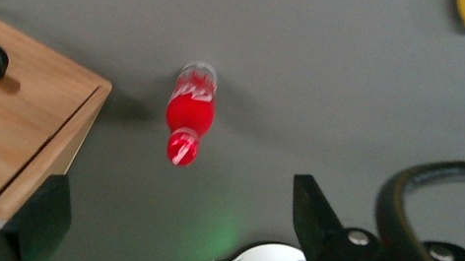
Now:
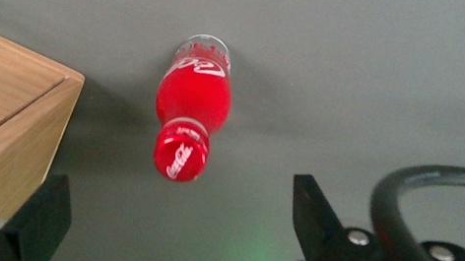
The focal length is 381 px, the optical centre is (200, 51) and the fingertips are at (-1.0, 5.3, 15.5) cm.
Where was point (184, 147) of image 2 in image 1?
[184, 147]
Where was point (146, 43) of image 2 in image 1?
[157, 64]
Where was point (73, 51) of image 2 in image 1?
[104, 65]
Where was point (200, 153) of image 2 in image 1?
[193, 150]
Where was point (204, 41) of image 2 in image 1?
[199, 70]
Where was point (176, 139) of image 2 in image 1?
[180, 142]
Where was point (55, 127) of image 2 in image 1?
[92, 119]
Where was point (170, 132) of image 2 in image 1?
[176, 137]
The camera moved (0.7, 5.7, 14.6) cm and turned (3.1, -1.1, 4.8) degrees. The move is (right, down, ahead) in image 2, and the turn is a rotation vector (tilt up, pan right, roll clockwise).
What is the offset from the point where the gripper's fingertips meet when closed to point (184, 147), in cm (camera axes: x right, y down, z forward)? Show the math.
In image 1: (184, 147)
Lens distortion: small
Without the rotation = (184, 147) rotated by (-3.1, 1.1, -4.8) degrees = (200, 170)
Disparity in y = 170 − 147 = 23 px
Pixels from centre = 170 − 51 = 119 px
Depth = (focal length × move down − pixels from centre × move ahead) / disparity = (381 × 5.7 − 119 × 14.6) / 23 = (2171.7 − 1737.4) / 23 = 434.3 / 23 = 18.9 cm
Right of the camera = (x − centre x) × depth / focal length = (184 − 200) × 18.9 / 381 = -0.8 cm
Down from the camera = (y − centre y) × depth / focal length = (147 − 51) × 18.9 / 381 = 4.8 cm
Offset = (right, down, depth) − fingertips = (-0.8, 4.8, 18.9) − (-1.0, 5.3, 15.5) = (0.2, -0.5, 3.4) cm
Between the fingers? no
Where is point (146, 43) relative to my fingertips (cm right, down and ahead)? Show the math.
In image 1: (157, 64)
Lens distortion: small
Without the rotation = (157, 64) rotated by (-3.1, 1.1, -4.8) degrees = (166, 88)
Disparity in y = 88 − 43 = 45 px
Pixels from centre = 88 − 51 = 37 px
Depth = (focal length × move down − pixels from centre × move ahead) / disparity = (381 × 5.7 − 37 × 14.6) / 45 = (2171.7 − 540.2) / 45 = 1631.5 / 45 = 36.3 cm
Right of the camera = (x − centre x) × depth / focal length = (146 − 200) × 36.3 / 381 = -5.1 cm
Down from the camera = (y − centre y) × depth / focal length = (43 − 51) × 36.3 / 381 = -0.8 cm
Offset = (right, down, depth) − fingertips = (-5.1, -0.8, 36.3) − (-1.0, 5.3, 15.5) = (-4.1, -6.1, 20.8) cm
Between the fingers? no
